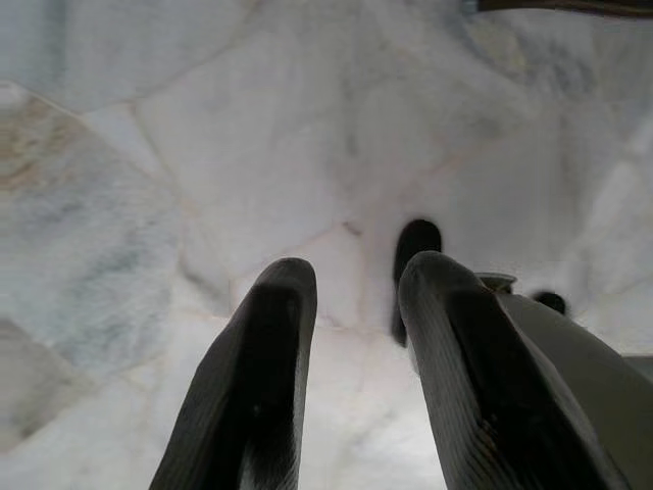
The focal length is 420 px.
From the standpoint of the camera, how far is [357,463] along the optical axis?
69.4 centimetres

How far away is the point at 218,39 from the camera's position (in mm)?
654

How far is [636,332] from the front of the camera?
68.2cm

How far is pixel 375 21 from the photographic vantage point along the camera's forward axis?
0.642 meters

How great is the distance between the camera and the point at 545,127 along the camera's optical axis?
65.2 cm

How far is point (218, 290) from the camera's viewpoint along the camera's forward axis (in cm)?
67.5

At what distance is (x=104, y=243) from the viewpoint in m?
0.670

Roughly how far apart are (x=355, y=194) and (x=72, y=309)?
0.497m

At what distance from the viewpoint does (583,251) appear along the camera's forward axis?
667mm

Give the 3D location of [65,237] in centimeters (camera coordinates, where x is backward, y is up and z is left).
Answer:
(-67.0, 0.7, 42.6)

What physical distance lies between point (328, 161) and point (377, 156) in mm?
77

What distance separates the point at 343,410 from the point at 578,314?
41.4cm

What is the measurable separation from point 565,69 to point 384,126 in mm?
294

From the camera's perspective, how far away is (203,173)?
65.9 cm

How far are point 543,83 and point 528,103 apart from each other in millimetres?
39

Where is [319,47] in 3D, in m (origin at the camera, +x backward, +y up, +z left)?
(-0.649, 0.302, 0.016)

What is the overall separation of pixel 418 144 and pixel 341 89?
14.8 cm

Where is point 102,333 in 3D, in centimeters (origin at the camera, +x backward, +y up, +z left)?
(-68.1, -15.1, 37.3)
